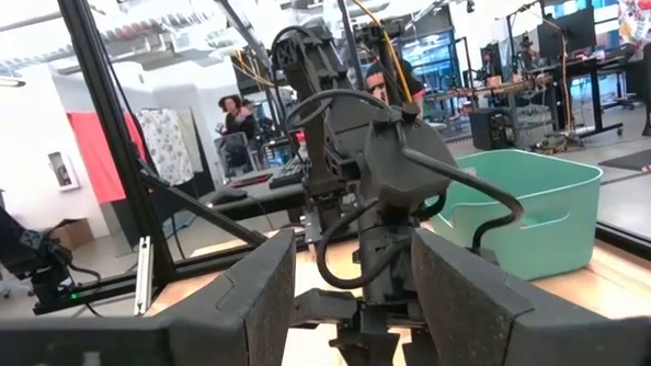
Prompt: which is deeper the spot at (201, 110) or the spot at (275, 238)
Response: spot at (201, 110)

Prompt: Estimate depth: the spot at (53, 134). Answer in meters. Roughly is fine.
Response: 4.3

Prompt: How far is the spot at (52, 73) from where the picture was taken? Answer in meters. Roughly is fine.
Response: 4.3

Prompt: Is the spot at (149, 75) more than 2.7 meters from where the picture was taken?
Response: yes

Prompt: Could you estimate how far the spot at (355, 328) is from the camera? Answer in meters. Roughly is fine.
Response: 0.3

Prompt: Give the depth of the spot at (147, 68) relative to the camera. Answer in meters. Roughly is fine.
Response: 4.7

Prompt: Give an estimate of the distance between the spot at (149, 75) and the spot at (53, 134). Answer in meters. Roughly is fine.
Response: 1.4

